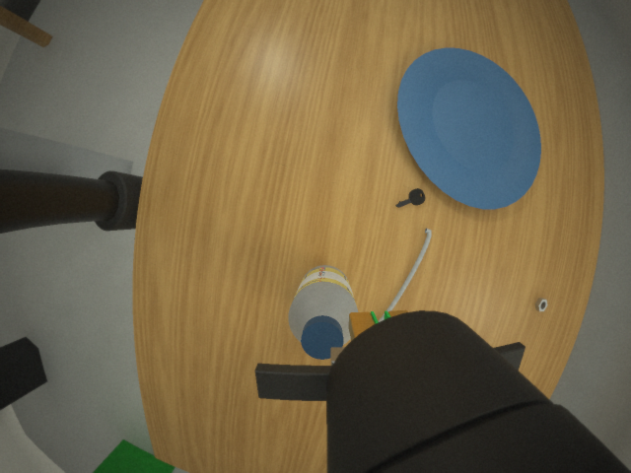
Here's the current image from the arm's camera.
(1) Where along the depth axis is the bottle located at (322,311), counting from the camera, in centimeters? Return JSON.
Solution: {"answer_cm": 19.4}
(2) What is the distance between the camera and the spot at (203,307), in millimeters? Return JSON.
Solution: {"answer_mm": 327}
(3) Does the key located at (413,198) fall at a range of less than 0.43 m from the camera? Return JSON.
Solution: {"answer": true}
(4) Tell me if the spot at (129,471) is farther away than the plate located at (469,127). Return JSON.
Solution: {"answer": true}
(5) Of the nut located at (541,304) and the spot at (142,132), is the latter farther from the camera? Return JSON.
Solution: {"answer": true}
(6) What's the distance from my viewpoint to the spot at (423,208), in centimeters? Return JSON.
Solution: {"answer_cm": 30.5}
